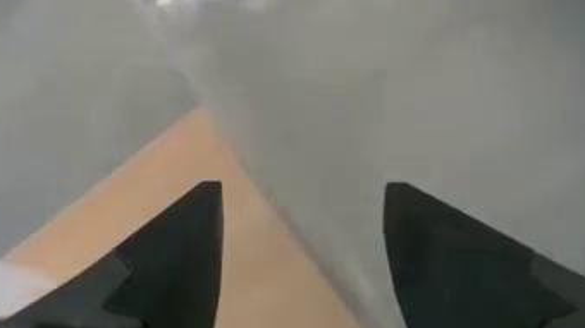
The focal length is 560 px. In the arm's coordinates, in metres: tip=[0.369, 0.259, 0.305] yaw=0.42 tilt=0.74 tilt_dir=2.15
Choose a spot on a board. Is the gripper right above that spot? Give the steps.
Board: pixel (284, 292)
Spot straight below the gripper: (326, 270)
Error right in the image ≈ -0.019 m
Error up in the image ≈ -0.008 m
Image right, in the arm's axes = (cos(yaw), sin(yaw)) = (cos(0.42), sin(0.42)) = (0.913, 0.408)
Image up, in the arm's axes = (-sin(yaw), cos(yaw)) = (-0.408, 0.913)
Move = error right × image right + error up × image up = -0.019 × (0.913, 0.408) + (-0.008) × (-0.408, 0.913) = (-0.014, -0.015) m
Goal = tip + move = (0.369, 0.259) + (-0.014, -0.015) = (0.355, 0.244) m
Distance to move = √((-0.014)² + (-0.015)²) = 0.021 m
Lined up (within 0.02 m)? 0.021 ≥ 0.02, so no
